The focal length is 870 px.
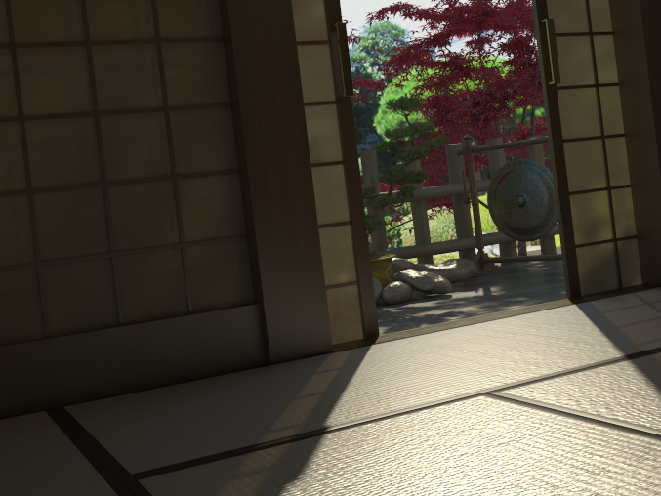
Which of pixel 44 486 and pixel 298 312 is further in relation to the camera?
pixel 298 312

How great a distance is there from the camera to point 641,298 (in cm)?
375

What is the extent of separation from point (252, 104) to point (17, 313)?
1.11 metres

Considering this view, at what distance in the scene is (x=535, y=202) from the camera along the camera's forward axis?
6118mm

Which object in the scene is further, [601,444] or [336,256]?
[336,256]

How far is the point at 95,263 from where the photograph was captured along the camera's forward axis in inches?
119

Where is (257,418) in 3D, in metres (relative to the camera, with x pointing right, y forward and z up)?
(-0.20, 2.39, -0.47)

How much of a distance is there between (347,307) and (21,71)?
156cm

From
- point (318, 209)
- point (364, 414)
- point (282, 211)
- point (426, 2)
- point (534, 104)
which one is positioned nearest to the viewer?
point (364, 414)

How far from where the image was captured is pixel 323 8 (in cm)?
353

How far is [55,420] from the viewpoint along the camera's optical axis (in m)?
2.65

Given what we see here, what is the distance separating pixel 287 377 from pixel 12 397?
2.98 ft

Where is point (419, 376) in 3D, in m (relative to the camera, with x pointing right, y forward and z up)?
(0.27, 2.69, -0.39)

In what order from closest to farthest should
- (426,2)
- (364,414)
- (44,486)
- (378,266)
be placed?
1. (44,486)
2. (364,414)
3. (378,266)
4. (426,2)

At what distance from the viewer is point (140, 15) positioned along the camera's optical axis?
10.1 ft

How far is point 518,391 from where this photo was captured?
237cm

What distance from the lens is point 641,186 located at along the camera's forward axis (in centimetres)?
419

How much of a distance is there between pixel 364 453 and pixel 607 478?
1.78 ft

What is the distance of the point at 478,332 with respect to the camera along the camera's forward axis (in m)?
3.36

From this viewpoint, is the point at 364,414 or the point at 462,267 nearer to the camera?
the point at 364,414

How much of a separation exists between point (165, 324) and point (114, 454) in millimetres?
928

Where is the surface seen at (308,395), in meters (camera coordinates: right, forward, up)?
(-0.07, 2.60, -0.44)

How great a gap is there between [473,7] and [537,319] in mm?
5010
